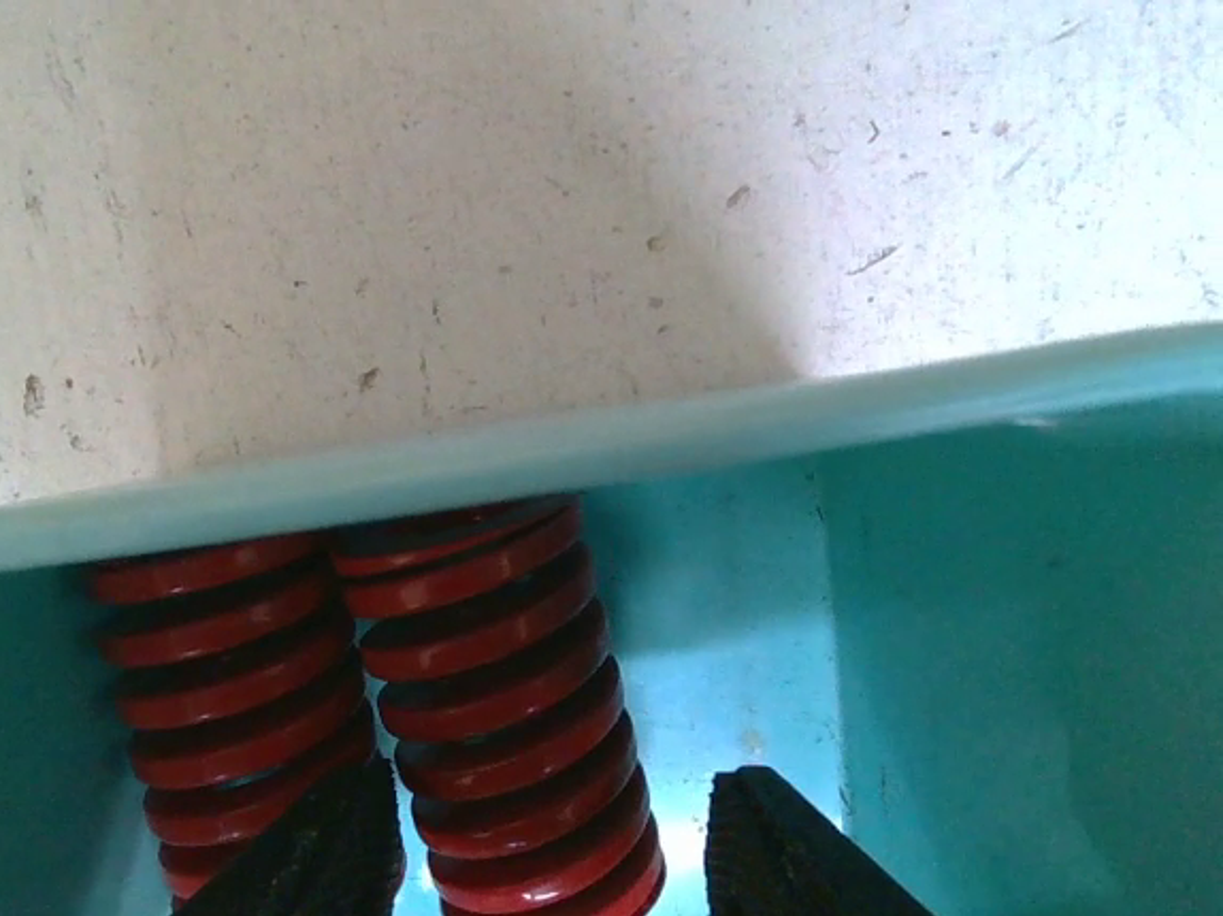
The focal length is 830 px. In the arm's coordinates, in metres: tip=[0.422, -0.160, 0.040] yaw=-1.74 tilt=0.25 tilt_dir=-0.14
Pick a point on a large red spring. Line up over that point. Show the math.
Large red spring: at (486, 640)
Spot straight below the gripper: (561, 813)
Gap right in the image: about -0.008 m
Gap up in the image: about 0.021 m
Image right, in the arm's axes = (cos(yaw), sin(yaw)) = (cos(-1.74), sin(-1.74)) = (-0.168, -0.986)
Image up, in the arm's axes = (-sin(yaw), cos(yaw)) = (0.986, -0.168)
Move = gap right * image right + gap up * image up = -0.008 * (-0.168, -0.986) + 0.021 * (0.986, -0.168) = (0.022, 0.004) m
Target = tip + move = (0.422, -0.160) + (0.022, 0.004) = (0.444, -0.156) m
Length of the move = sqrt(0.022^2 + 0.004^2) = 0.022 m
Lined up to begin with (within 0.02 m)? 0.022 >= 0.02, so no
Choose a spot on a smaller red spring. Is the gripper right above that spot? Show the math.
Smaller red spring: at (239, 697)
Spot straight below the gripper: (561, 813)
Gap right in the image: about -0.035 m
Gap up in the image: about 0.015 m
Image right, in the arm's axes = (cos(yaw), sin(yaw)) = (cos(-1.74), sin(-1.74)) = (-0.168, -0.986)
Image up, in the arm's axes = (-sin(yaw), cos(yaw)) = (0.986, -0.168)
Move = gap right * image right + gap up * image up = -0.035 * (-0.168, -0.986) + 0.015 * (0.986, -0.168) = (0.021, 0.032) m
Target = tip + move = (0.422, -0.160) + (0.021, 0.032) = (0.443, -0.128) m
Length of the move = sqrt(0.021^2 + 0.032^2) = 0.038 m
Lined up (within 0.02 m)? 0.038 >= 0.02, so no
